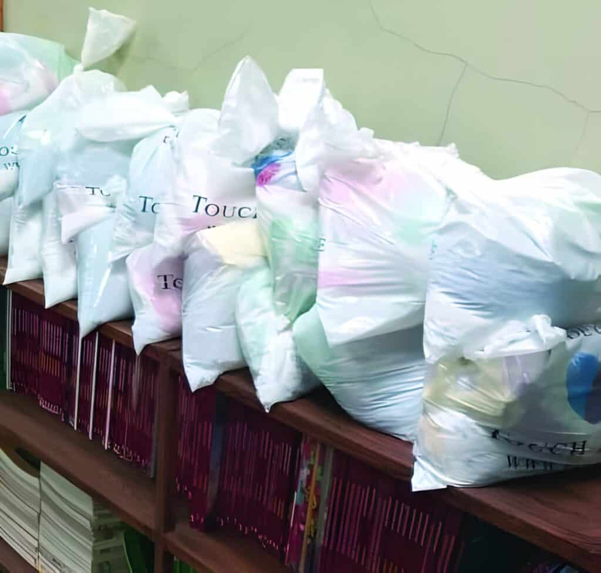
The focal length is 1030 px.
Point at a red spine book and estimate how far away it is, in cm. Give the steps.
Location: (195, 447)
Edges: (183, 377), (195, 527)
Span in pixels = sqrt((195 - 183)^2 + (527 - 377)^2) = 150 px
Physical span: about 25.0 cm
Depth = focal length * physical span / span in pixels = 1030 * 25.0 / 150 = 171.7 cm
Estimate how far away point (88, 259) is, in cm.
173.3
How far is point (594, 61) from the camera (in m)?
1.495
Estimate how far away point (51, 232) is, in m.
1.831
